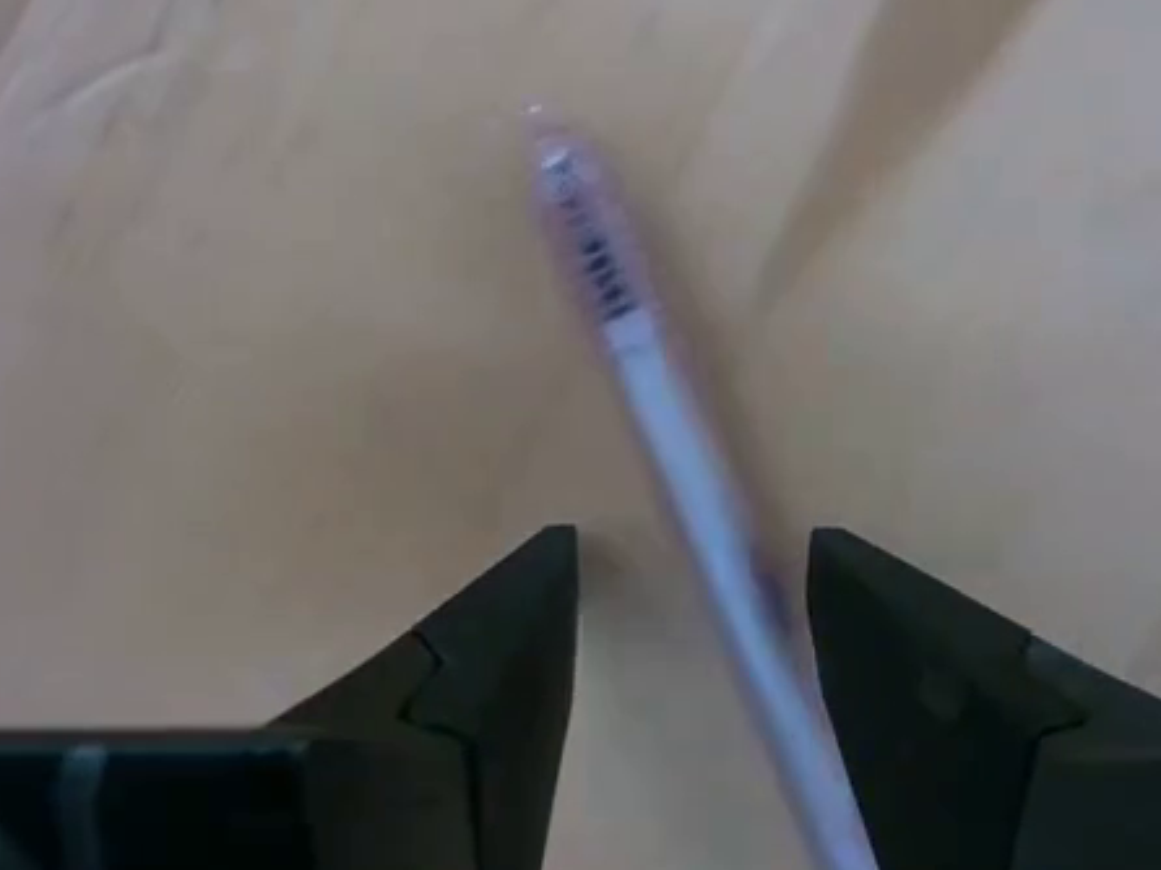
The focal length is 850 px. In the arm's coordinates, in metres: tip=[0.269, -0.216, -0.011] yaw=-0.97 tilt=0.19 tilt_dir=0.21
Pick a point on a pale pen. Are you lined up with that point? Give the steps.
Pale pen: pixel (665, 431)
Spot straight below the gripper: (704, 563)
Gap right in the picture ~ -0.005 m
Gap up in the picture ~ 0.017 m
Picture right, in the arm's axes = (cos(yaw), sin(yaw)) = (cos(-0.97), sin(-0.97)) = (0.565, -0.825)
Picture up, in the arm's axes = (-sin(yaw), cos(yaw)) = (0.825, 0.565)
Move = gap right * picture right + gap up * picture up = -0.005 * (0.565, -0.825) + 0.017 * (0.825, 0.565) = (0.011, 0.014) m
Target = tip + move = (0.269, -0.216) + (0.011, 0.014) = (0.280, -0.202) m
Distance to move = sqrt(0.011**2 + 0.014**2) = 0.018 m
Lined up (within 0.02 m)? 0.018 < 0.02, so yes
